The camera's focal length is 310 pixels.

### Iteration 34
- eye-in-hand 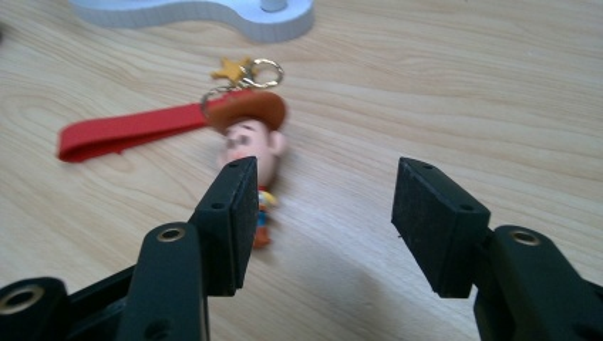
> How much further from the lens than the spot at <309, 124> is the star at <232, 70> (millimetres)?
30 mm
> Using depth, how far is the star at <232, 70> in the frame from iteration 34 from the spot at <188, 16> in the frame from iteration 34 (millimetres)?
85 mm

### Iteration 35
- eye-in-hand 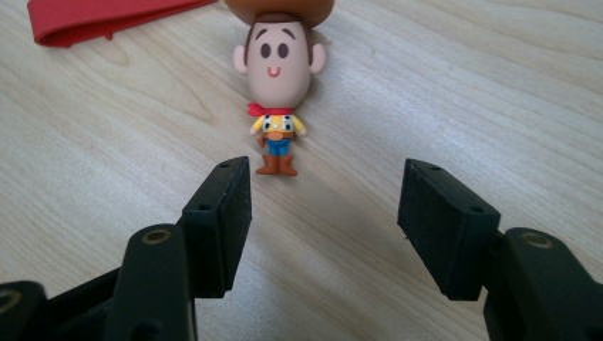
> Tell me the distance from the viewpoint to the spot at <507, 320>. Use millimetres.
62 mm

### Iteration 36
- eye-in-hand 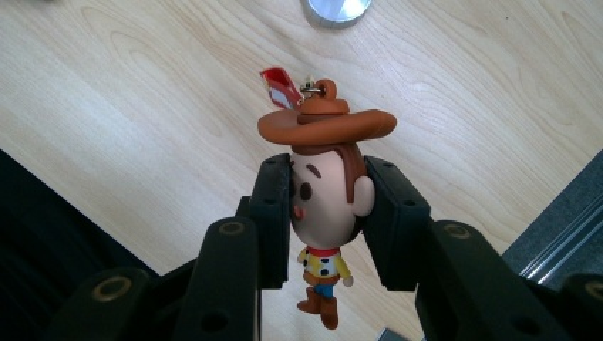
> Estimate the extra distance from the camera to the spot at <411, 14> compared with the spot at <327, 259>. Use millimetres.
176 mm
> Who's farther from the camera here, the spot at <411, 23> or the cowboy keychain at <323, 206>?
the spot at <411, 23>

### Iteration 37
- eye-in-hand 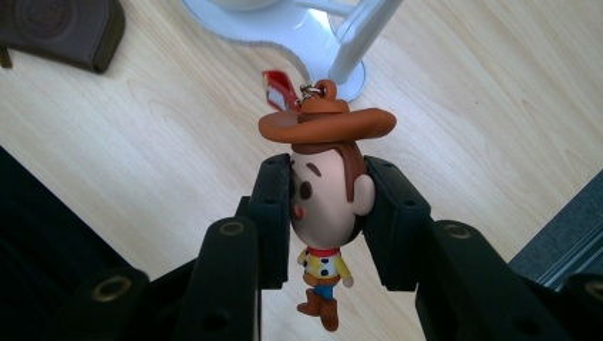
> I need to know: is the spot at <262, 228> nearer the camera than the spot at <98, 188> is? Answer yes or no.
yes

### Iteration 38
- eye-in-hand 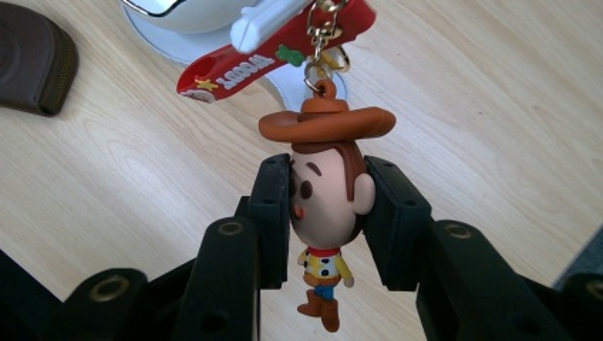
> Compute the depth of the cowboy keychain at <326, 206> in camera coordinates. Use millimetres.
92 mm
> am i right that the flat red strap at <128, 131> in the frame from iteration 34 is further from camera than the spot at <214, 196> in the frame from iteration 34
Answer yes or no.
yes
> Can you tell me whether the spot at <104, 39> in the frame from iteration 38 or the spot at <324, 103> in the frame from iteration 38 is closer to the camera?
the spot at <324, 103> in the frame from iteration 38
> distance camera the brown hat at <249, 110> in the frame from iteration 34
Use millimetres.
146 mm
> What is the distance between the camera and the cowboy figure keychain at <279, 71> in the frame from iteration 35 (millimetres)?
110 mm
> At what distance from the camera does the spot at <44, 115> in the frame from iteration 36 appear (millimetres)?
265 mm
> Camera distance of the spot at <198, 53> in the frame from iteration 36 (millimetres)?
267 mm
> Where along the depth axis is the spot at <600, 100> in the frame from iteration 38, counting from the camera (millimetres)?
296 mm
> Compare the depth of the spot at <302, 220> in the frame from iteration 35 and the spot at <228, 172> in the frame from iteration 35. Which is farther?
the spot at <302, 220> in the frame from iteration 35
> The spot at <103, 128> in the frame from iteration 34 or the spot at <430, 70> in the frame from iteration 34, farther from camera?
the spot at <430, 70> in the frame from iteration 34
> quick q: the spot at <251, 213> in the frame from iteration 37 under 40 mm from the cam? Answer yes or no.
no
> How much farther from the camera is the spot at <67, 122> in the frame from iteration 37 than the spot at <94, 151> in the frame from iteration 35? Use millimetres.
180 mm
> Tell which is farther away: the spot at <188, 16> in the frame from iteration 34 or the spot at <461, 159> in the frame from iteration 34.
the spot at <188, 16> in the frame from iteration 34
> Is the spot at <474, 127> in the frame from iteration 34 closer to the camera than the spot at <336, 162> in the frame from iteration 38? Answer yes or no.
no
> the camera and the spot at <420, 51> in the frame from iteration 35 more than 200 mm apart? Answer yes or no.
no
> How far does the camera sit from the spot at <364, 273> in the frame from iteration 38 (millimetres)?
287 mm
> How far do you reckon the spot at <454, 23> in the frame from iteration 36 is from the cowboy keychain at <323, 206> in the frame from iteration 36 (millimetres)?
268 mm
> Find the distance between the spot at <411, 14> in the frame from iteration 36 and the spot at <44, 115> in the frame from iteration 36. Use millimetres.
333 mm
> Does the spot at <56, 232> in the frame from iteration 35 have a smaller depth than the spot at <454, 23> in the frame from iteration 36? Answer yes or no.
yes
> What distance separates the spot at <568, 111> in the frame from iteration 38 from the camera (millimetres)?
295 mm
